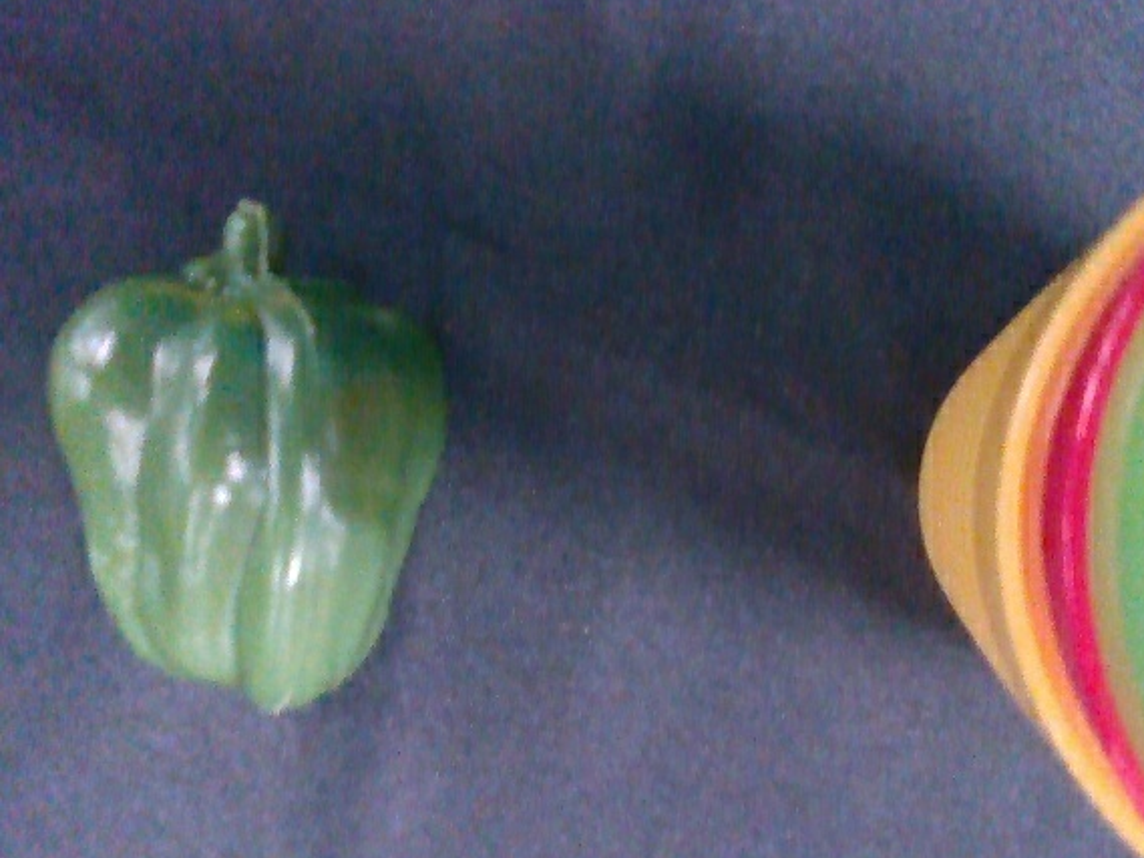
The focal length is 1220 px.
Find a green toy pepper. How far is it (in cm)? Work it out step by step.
Position in the image: (244, 511)
Endpoints: (65, 326), (394, 581)
Size in pixels = √((394 − 65)² + (581 − 326)²) = 416 px
Actual size ≈ 5.2 cm
Depth = focal length × actual size / size in pixels = 1220 × 5.2 / 416 = 15.2 cm
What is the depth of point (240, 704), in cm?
19.0
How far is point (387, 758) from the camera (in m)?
0.19
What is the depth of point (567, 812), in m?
0.19
